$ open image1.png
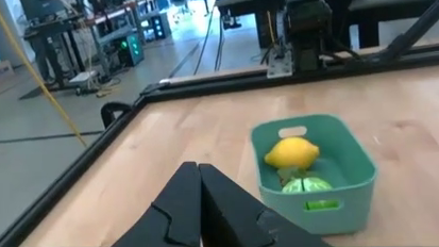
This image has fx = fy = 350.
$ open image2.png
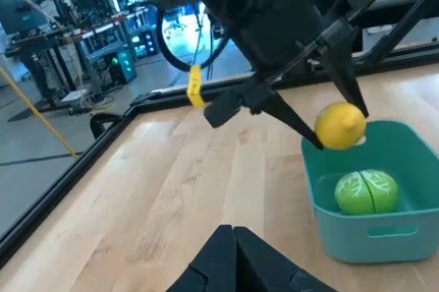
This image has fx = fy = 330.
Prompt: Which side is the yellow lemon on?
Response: right

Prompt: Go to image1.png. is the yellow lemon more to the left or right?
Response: right

